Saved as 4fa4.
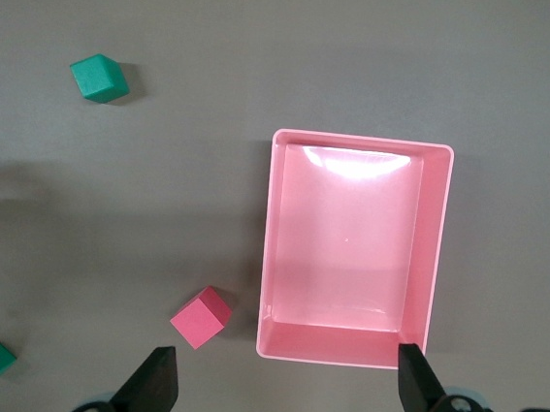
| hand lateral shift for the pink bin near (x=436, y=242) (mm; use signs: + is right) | +184 |
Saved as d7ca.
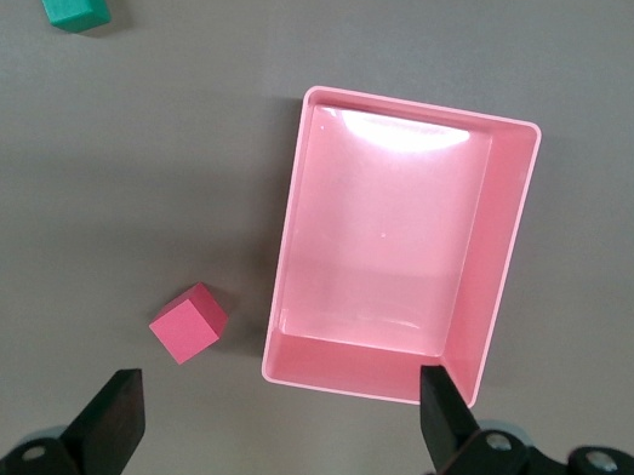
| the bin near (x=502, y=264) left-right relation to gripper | right |
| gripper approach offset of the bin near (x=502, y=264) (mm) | 328 |
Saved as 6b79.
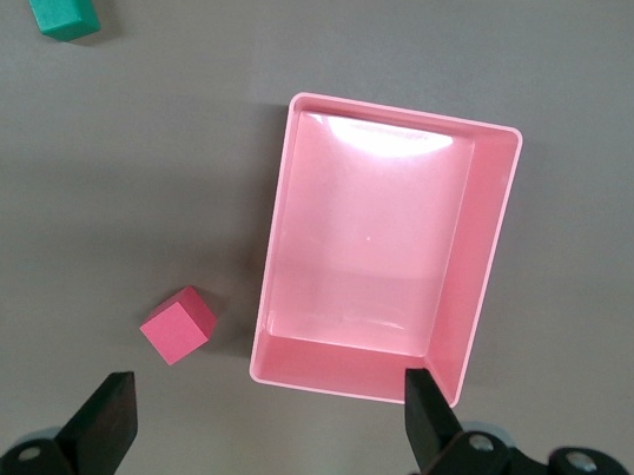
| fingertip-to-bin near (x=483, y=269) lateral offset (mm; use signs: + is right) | +213 |
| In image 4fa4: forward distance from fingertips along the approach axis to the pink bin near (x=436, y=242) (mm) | 348 |
